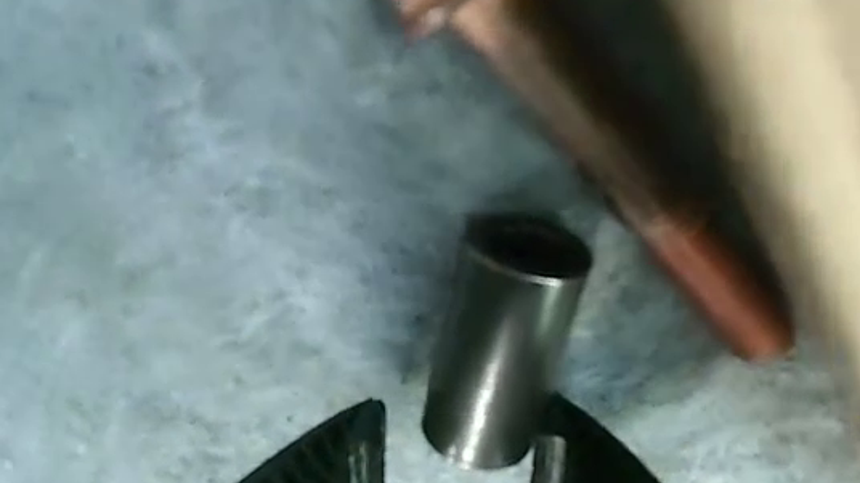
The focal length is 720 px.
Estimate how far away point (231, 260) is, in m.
0.11
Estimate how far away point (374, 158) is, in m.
0.10
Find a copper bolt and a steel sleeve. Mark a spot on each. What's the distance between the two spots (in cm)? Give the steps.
Copper bolt: at (600, 175), depth ≈ 8.8 cm
Steel sleeve: at (506, 334), depth ≈ 9.3 cm
Difference in the image plane ≈ 2.3 cm
Depth difference = 9.3 − 8.8 = 0.5 cm
Total distance = √(difference in the image plane² + depth difference²) = √(2.3² + 0.5²) = 2.4 cm
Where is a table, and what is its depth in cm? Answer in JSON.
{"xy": [119, 222], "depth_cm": 11.0}
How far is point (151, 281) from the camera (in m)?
0.11
